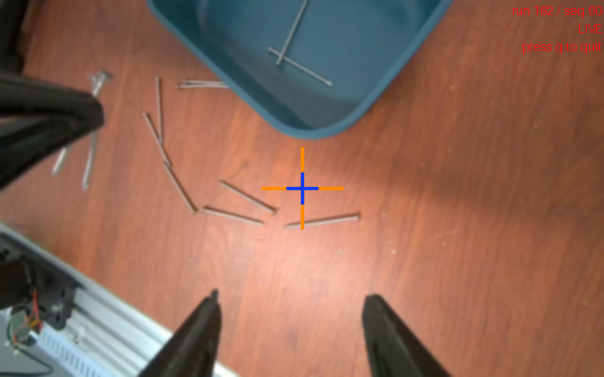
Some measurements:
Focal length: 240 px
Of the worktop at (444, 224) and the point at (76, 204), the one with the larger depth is the point at (76, 204).
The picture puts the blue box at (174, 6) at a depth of 221mm.
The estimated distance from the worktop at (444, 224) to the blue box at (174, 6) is 312mm.
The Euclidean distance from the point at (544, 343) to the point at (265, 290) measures 230mm.
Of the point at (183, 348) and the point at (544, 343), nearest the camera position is the point at (183, 348).
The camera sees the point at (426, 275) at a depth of 212mm.
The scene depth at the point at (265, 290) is 255mm.
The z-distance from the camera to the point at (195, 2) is 249mm.
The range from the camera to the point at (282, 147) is 241mm.
